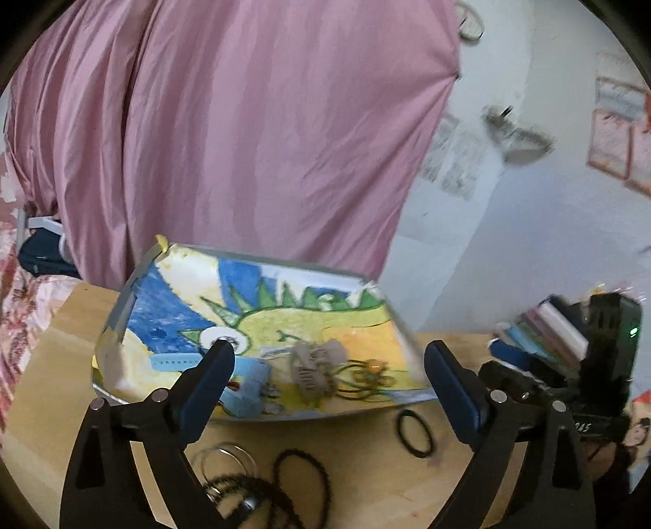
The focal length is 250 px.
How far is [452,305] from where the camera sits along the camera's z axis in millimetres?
1145

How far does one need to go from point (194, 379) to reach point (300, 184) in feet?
2.32

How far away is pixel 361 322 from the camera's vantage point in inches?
14.23

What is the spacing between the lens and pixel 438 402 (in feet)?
0.88

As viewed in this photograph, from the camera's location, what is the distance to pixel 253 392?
16.8 centimetres

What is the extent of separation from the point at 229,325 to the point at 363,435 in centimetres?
19.1

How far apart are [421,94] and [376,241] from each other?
0.55 metres

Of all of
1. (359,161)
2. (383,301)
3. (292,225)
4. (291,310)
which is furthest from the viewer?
(292,225)

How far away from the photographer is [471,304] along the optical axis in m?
1.04

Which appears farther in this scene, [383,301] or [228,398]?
[383,301]

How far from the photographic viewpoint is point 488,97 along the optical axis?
0.70 meters

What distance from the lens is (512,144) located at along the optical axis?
818 mm

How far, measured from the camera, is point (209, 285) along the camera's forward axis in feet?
1.04

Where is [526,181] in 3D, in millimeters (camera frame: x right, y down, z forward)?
(872, -407, 774)

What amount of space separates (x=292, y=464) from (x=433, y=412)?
0.18 metres

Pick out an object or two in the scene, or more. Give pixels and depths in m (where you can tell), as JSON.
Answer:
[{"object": "small orange bead", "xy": [374, 368], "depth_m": 0.262}, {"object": "shallow grey tray", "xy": [122, 301], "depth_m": 0.200}, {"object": "light blue watch strap", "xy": [175, 360], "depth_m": 0.186}, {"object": "smooth black hair tie", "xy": [414, 433]}]

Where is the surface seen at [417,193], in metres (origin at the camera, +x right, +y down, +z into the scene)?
(0.353, -0.317, 0.893)

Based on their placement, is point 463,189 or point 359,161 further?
point 463,189
